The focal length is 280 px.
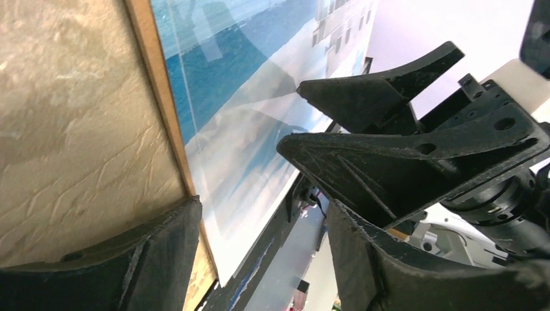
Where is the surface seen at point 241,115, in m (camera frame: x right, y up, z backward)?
(-0.023, 0.026, -0.170)

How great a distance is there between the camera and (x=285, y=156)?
17.1 centimetres

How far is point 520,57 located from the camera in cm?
17.5

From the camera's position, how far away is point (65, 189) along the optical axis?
88 millimetres

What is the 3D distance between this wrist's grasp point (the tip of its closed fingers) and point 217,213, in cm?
4.9

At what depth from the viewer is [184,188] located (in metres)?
0.146

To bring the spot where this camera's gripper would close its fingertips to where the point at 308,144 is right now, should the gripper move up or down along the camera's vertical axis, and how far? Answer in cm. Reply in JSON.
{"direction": "up", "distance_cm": 3.2}

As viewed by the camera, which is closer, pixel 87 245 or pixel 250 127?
pixel 87 245

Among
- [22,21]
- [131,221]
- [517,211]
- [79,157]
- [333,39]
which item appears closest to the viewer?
[22,21]

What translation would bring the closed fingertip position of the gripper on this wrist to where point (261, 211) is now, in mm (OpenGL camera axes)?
(-9, -25, -109)

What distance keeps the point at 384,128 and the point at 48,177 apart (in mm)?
221

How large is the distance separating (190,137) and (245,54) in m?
0.055

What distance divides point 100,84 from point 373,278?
0.332 feet

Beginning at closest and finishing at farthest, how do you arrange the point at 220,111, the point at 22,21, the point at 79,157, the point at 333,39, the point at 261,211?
the point at 22,21 < the point at 79,157 < the point at 220,111 < the point at 261,211 < the point at 333,39

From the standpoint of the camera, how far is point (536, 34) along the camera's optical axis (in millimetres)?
161

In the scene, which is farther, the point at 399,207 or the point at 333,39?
the point at 333,39

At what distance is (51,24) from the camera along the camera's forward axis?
70 mm

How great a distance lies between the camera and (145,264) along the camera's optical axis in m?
0.084

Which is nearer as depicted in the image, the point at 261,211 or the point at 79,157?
the point at 79,157

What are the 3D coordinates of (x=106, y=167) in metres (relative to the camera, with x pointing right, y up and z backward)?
(-0.062, -0.003, -0.099)

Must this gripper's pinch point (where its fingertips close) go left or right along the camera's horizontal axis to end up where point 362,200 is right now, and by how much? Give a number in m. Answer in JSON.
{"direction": "right", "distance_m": 0.059}

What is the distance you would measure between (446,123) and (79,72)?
0.188m

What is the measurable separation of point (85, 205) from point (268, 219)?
0.666 ft

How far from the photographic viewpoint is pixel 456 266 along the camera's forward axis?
0.207 feet

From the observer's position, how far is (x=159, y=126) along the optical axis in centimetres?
11.5

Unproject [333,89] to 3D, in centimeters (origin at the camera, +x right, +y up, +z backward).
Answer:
(4.4, 5.6, -22.7)

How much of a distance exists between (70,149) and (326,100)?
0.187 metres
